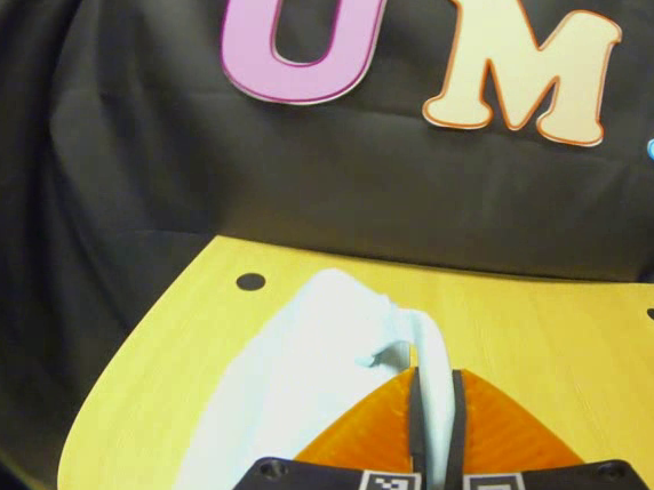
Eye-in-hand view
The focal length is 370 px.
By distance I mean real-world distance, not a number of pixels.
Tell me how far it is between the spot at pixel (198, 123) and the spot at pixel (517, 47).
Going straight from the spot at pixel (198, 123) to the spot at pixel (517, 47) covers 0.55 metres.
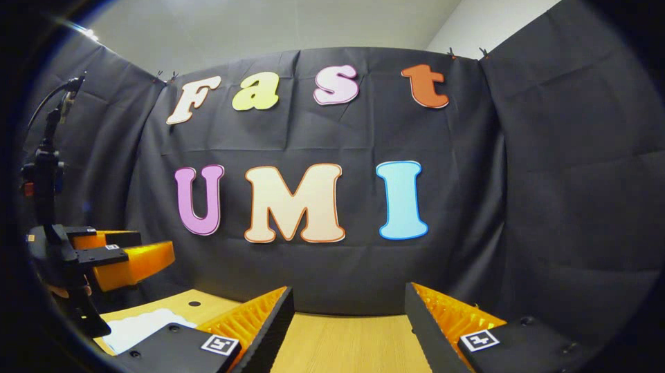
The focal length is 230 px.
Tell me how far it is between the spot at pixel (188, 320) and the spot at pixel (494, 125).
Going straight from the spot at pixel (188, 320) to the spot at pixel (494, 125) covers 1.52 metres.
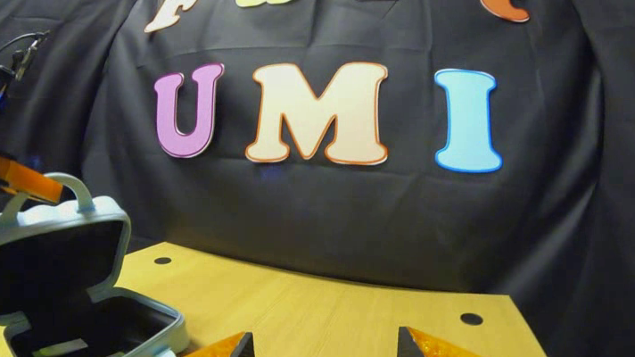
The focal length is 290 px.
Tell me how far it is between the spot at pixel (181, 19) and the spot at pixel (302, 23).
Going straight from the spot at pixel (181, 19) to the spot at pixel (302, 23) covers 0.48 metres.
